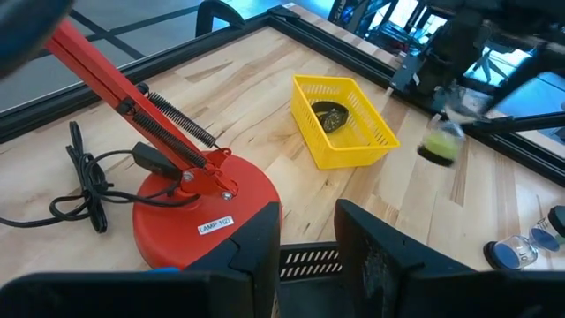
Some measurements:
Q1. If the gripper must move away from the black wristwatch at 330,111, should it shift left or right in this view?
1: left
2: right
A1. 1

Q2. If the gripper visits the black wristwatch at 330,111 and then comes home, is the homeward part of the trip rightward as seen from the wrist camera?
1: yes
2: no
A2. 2

